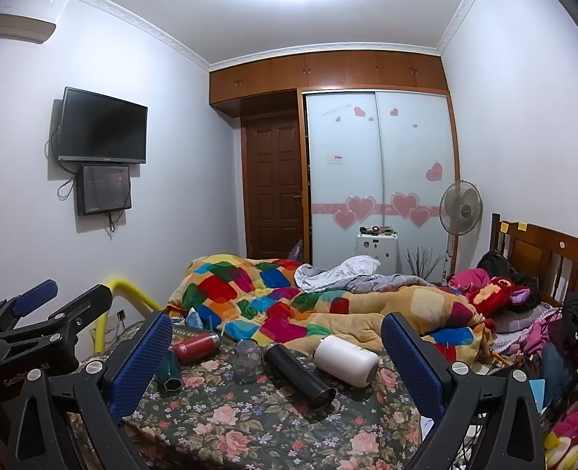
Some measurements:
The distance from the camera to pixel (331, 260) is 7.9 ft.
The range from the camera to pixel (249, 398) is 1.4 ft.
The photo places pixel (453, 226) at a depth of 5.2 ft.
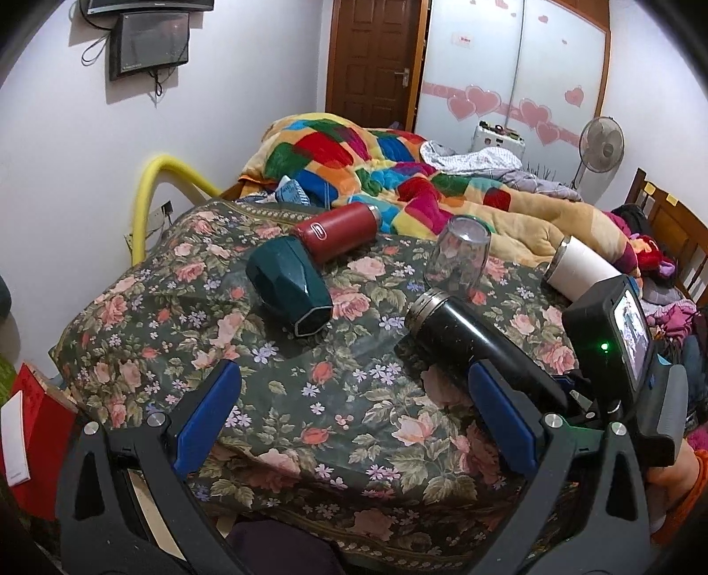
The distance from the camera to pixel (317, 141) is 2.3 ft.
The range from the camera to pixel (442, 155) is 3.1 ft.
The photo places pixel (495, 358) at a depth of 0.6 ft.
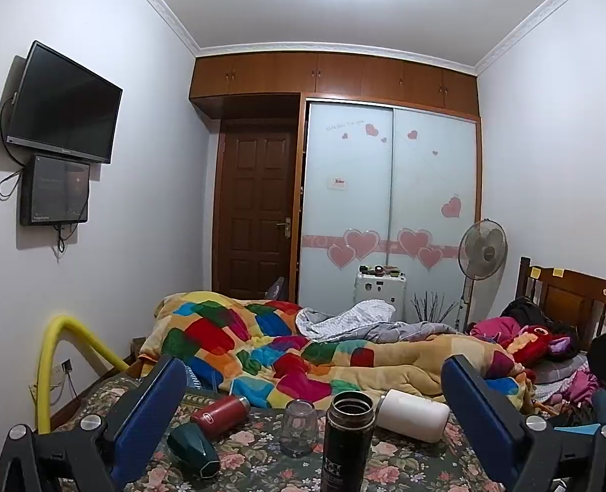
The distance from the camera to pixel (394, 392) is 1.7 ft.
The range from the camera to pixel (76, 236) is 4.0 ft.
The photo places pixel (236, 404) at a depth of 1.7 ft.
